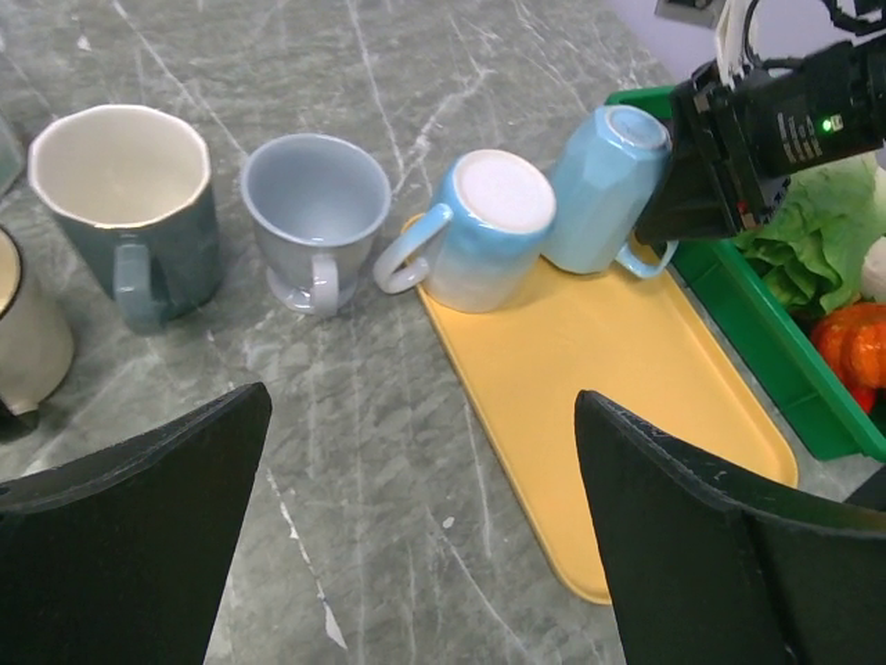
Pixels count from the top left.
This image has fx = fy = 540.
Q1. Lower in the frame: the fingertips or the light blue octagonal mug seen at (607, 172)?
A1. the fingertips

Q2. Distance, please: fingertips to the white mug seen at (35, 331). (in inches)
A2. 9.3 inches

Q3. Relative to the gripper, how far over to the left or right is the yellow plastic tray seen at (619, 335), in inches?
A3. right by 5.8 inches

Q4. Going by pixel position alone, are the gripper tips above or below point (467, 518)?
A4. above

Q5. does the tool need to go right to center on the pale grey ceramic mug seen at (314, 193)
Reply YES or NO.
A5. NO

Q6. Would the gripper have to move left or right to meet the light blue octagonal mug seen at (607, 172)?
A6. right

